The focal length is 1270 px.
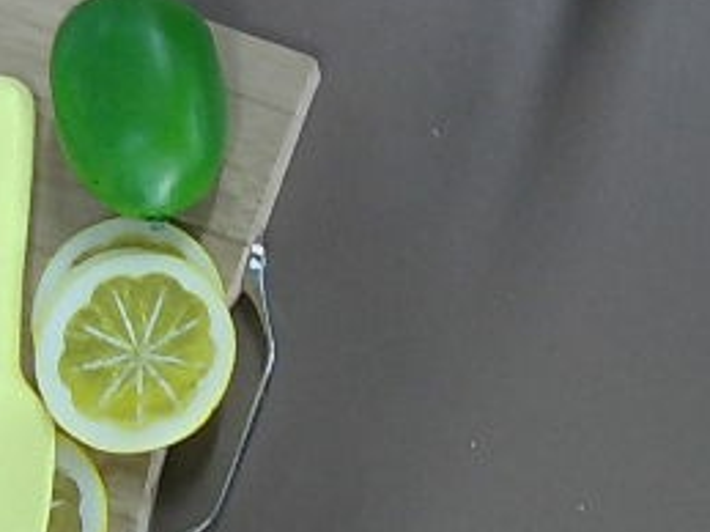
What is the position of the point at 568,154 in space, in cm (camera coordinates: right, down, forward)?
(7.1, -3.7, 41.9)

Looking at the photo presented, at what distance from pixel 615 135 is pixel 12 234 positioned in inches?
7.74

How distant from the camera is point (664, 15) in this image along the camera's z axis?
16.80 inches

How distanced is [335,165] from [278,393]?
77 millimetres

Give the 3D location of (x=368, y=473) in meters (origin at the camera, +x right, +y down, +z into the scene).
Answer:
(0.005, 0.065, 0.402)

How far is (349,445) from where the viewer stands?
404 millimetres

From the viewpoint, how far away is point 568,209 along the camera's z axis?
41.5 cm

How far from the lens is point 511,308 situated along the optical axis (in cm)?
41.0

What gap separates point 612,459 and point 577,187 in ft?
0.293

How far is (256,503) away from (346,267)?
0.080m

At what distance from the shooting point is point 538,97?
423 mm

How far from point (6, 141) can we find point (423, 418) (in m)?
0.157

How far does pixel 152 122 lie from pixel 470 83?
11.6 centimetres

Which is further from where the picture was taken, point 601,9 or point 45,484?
point 601,9

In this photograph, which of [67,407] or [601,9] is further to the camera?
[601,9]

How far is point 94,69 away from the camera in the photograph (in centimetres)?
36.7

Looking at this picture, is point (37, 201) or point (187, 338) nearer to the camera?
point (187, 338)

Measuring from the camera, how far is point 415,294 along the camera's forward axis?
41.2 centimetres

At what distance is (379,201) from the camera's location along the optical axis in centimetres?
41.8

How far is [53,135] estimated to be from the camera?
0.410 m

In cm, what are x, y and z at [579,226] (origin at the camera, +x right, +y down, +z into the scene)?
(7.4, -1.3, 41.4)
